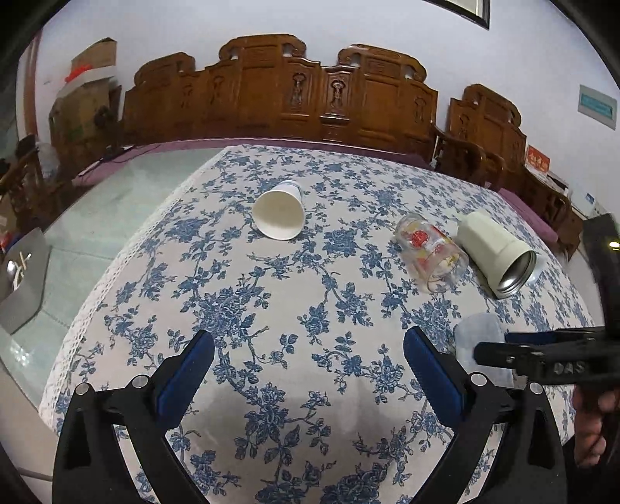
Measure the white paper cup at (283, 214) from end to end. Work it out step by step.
Physical size: about 7.2 cm
Opposite edges: (268, 190), (296, 236)
Size in the image = sqrt((296 - 268)^2 + (236 - 190)^2) = 54 px
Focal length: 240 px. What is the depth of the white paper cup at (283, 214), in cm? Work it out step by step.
Depth = focal length * physical size / size in the image = 240 * 7.2 / 54 = 32.0 cm
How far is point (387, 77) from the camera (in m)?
0.99
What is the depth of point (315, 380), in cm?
18.6
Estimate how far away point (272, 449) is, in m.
0.14
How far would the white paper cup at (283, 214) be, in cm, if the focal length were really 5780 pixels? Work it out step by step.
Depth = focal length * physical size / size in the image = 5780 * 7.2 / 54 = 770.7 cm
